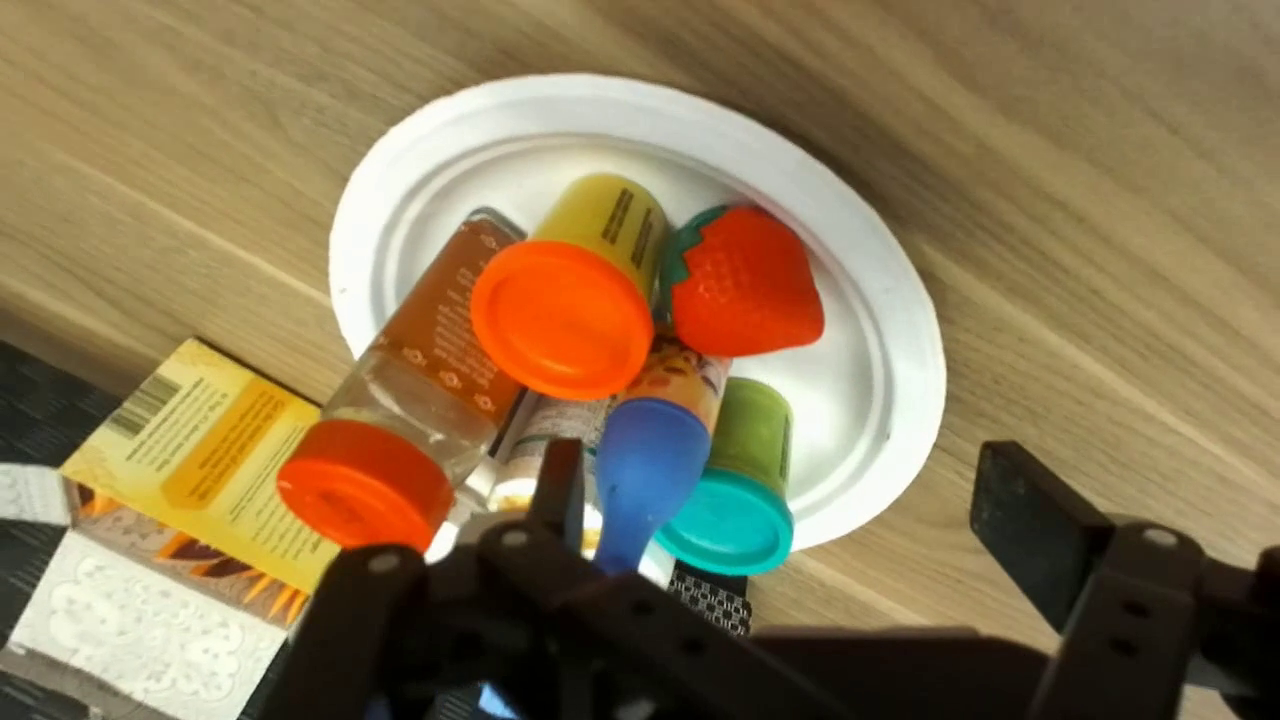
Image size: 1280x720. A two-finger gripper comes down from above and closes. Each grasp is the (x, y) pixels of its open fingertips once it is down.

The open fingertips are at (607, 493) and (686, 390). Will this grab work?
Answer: Yes

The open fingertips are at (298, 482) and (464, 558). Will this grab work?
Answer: No

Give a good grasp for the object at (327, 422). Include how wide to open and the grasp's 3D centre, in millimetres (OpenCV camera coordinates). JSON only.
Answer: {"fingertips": [[308, 368], [513, 464]], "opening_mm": 63, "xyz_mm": [-65, 15, 208]}

